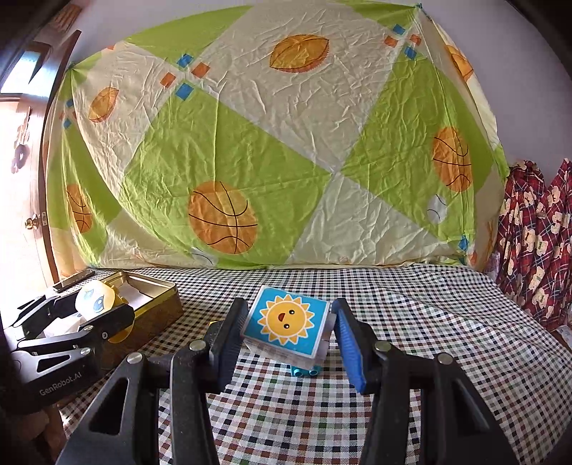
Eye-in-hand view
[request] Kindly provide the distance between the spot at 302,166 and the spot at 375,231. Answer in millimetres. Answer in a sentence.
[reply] In the real scene, the spot at 302,166 and the spot at 375,231 are separated by 203 mm, point to point.
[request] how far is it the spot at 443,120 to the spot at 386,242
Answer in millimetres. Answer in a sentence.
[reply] The distance separating the spot at 443,120 and the spot at 386,242 is roughly 347 mm.
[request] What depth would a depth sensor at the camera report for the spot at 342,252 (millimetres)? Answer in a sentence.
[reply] The photo places the spot at 342,252 at a depth of 462 mm.
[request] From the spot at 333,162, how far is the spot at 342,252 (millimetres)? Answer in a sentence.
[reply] The spot at 333,162 and the spot at 342,252 are 191 mm apart.
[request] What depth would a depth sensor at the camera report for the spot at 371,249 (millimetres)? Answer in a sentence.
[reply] The distance from the camera to the spot at 371,249 is 452 mm.
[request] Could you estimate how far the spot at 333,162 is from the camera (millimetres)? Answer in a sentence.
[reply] In camera coordinates, the spot at 333,162 has a depth of 410 mm.
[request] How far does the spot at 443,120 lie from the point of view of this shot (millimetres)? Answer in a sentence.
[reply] In camera coordinates, the spot at 443,120 has a depth of 365 mm.
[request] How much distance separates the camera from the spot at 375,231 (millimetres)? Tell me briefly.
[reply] The spot at 375,231 is at a depth of 442 mm.
